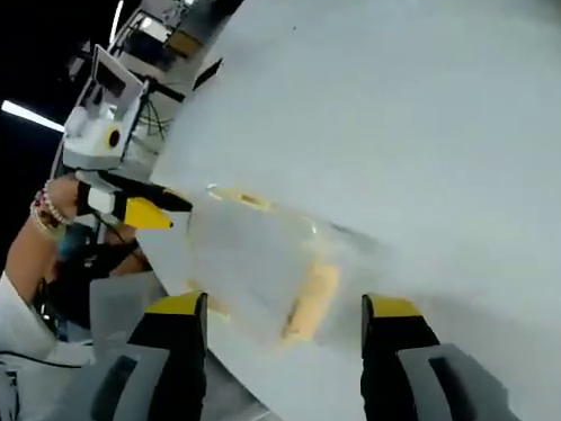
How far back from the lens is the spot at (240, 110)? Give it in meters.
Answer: 0.404 meters
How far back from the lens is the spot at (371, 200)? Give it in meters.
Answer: 0.204 meters
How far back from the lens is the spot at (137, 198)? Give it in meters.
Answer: 0.209 meters
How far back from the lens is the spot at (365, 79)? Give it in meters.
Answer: 0.236 meters
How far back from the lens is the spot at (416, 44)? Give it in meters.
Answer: 0.194 meters
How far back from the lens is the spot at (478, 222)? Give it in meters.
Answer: 0.135 meters
